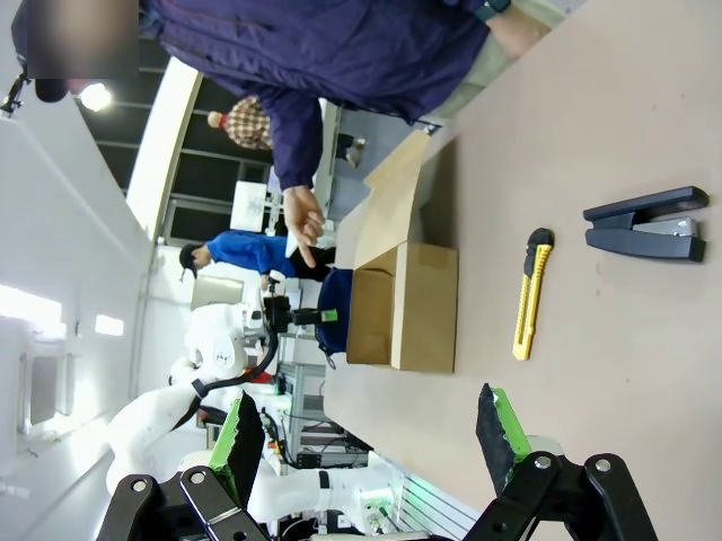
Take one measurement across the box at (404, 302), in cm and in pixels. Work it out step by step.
Actual span ≈ 17.5 cm
Edges: (399, 368), (410, 243)
Span in pixels = √((410 - 399)² + (368 - 243)²) = 125 px
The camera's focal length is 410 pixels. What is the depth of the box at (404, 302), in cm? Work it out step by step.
Distance = focal length × actual span / span in pixels = 410 × 17.5 / 125 = 57.4 cm
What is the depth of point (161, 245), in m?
6.02
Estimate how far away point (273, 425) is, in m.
2.46
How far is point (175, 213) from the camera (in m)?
6.22
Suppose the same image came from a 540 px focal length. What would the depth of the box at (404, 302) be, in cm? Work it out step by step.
Distance = focal length × actual span / span in pixels = 540 × 17.5 / 125 = 75.6 cm
